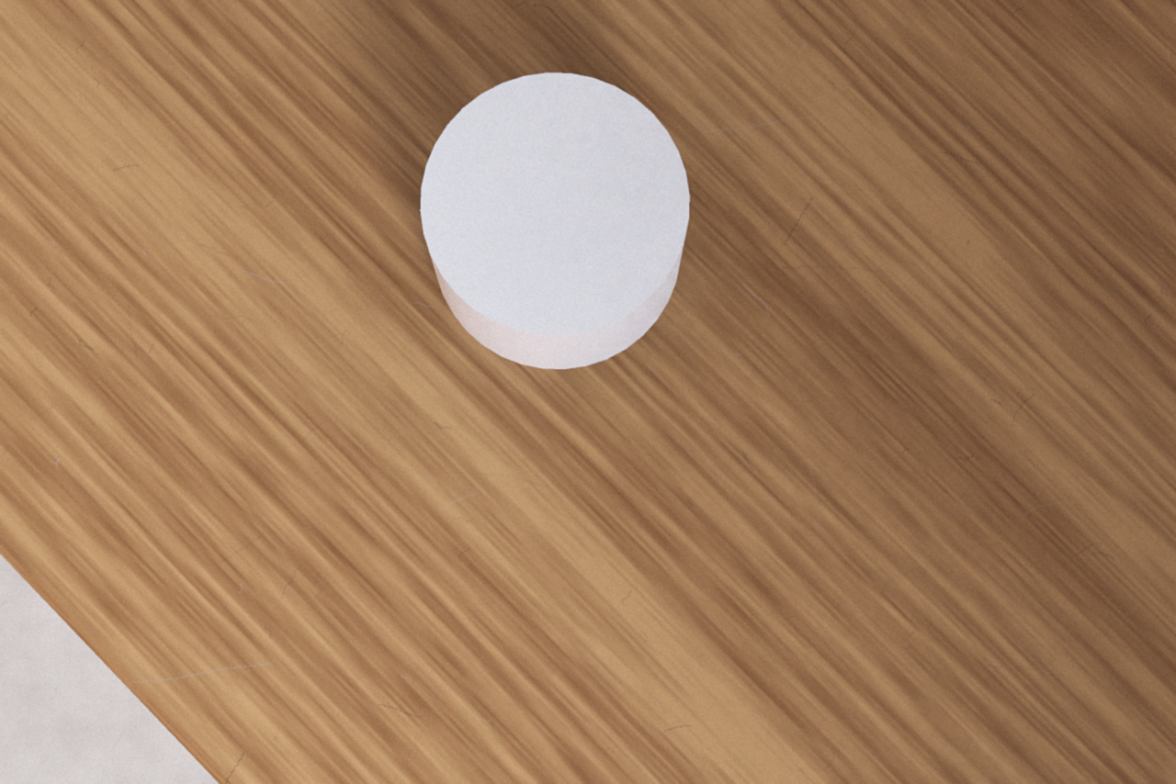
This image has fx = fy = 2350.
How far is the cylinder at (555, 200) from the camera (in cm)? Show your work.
Real size ≈ 6.4 cm
Edge pixels: (523, 363), (580, 75)
Size in pixels = √((580 - 523)² + (363 - 75)²) = 294 px
Distance = focal length · real size / size in pixels = 2350 · 6.4 / 294 = 51.2 cm
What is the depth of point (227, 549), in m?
0.505
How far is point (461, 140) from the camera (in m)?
0.476
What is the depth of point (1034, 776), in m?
0.498
